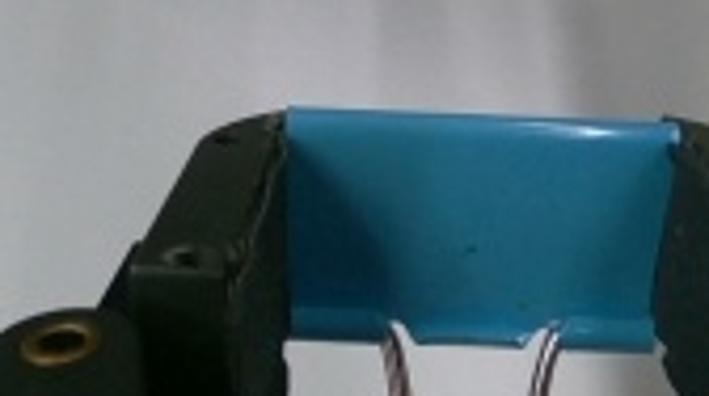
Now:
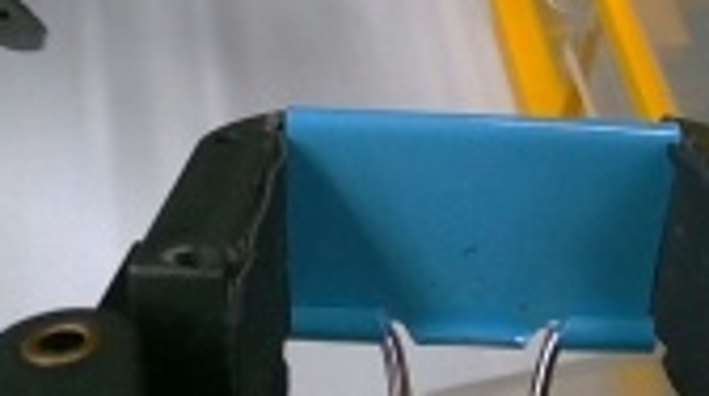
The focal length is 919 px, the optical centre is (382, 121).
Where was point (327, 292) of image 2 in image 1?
moved
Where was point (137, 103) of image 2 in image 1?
out of view
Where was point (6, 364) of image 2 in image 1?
on the gripper
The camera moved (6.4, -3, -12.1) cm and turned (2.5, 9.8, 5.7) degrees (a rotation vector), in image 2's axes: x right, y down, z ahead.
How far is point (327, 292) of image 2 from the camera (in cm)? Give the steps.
In image 1: it moved, so can't triangulate
Depth ≈ 9.8 cm
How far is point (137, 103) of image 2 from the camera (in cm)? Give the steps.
In image 1: out of view, so can't triangulate
Depth ≈ 39.0 cm
